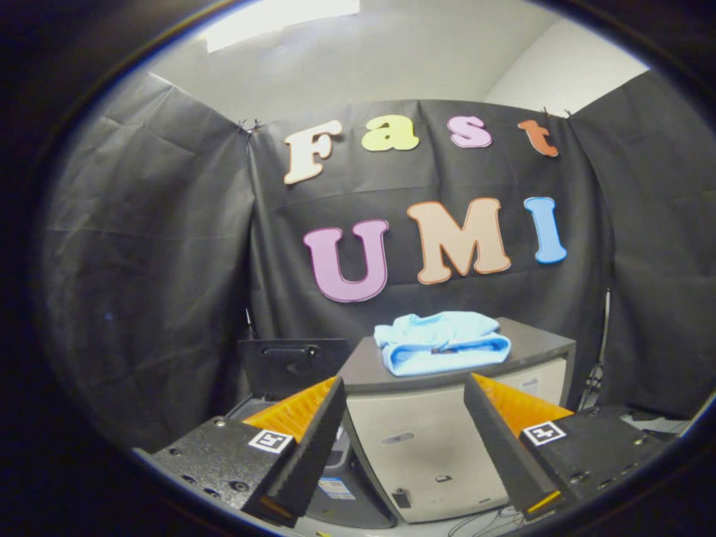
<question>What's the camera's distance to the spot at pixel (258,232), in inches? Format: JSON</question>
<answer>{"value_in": 36.8}</answer>
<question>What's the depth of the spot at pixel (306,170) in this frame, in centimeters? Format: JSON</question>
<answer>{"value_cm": 92.8}</answer>
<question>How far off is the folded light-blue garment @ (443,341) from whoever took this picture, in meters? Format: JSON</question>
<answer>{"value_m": 0.343}</answer>
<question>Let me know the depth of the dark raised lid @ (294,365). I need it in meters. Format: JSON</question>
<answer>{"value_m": 0.655}</answer>
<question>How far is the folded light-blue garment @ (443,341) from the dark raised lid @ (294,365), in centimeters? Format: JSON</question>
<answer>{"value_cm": 49.3}</answer>
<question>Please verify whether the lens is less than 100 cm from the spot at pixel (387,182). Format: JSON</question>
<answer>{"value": true}</answer>
